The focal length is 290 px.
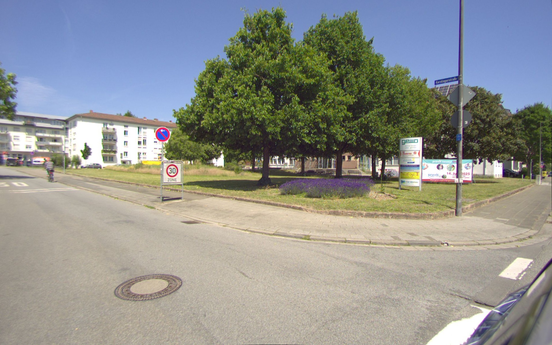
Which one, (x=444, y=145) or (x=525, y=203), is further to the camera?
(x=444, y=145)

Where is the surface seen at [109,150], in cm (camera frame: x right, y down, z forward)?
(-4321, -483, 7569)

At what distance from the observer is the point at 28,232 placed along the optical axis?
20.7 feet

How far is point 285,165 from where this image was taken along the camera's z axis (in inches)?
2509

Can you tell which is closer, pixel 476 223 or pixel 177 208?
pixel 476 223

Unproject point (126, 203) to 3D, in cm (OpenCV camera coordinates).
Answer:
(-618, 139, 1213)

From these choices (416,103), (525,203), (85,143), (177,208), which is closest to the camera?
(177,208)

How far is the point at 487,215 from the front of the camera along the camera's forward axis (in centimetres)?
950

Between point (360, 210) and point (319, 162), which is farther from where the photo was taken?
point (319, 162)

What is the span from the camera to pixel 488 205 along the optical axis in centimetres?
1156

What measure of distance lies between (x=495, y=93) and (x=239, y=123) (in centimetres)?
3075

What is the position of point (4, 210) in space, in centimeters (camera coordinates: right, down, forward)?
(-875, 128, 931)

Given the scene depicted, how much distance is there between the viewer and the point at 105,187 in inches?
727

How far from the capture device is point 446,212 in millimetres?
8609

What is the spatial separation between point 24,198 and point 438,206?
16.3 m

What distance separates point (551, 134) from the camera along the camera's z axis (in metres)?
45.3

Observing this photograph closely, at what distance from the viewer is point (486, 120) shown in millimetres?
26954

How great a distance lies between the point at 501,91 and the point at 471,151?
7.95 meters

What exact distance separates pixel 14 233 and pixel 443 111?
101 ft

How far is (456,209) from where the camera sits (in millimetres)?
9195

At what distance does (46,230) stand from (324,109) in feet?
40.0

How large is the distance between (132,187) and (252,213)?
12899mm

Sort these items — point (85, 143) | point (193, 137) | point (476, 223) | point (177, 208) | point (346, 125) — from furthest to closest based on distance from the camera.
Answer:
point (85, 143), point (346, 125), point (193, 137), point (177, 208), point (476, 223)
